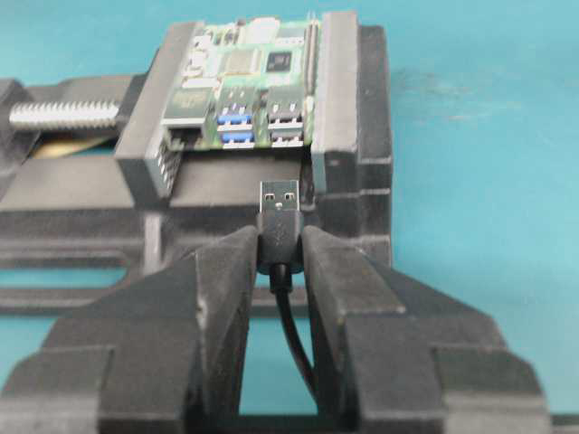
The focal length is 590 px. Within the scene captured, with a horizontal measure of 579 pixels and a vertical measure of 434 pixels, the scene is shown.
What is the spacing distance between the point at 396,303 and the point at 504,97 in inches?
10.01

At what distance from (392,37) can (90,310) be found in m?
0.322

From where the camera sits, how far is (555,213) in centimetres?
25.0

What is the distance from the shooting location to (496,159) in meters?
0.278

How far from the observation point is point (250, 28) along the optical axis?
273 mm

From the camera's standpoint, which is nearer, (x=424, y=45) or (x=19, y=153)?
(x=19, y=153)

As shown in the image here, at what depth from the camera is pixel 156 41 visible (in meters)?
0.395

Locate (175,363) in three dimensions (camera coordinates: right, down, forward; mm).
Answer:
(-14, 17, 72)

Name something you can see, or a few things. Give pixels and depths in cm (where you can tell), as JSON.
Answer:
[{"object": "USB", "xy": [279, 221], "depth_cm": 16.4}, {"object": "fixed PCB", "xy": [249, 81]}]

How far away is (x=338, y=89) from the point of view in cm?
23.3

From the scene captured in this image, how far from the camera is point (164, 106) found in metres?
0.239

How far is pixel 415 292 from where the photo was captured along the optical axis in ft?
0.316

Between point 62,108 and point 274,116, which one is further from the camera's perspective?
point 62,108

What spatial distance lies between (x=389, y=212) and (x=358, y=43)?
0.276 ft

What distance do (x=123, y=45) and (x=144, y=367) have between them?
36.5 cm

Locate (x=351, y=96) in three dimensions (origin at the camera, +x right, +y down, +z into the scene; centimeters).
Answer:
(2.5, -5.0, 22.9)

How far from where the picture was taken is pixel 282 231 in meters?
0.164

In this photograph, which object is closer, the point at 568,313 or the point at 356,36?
the point at 568,313
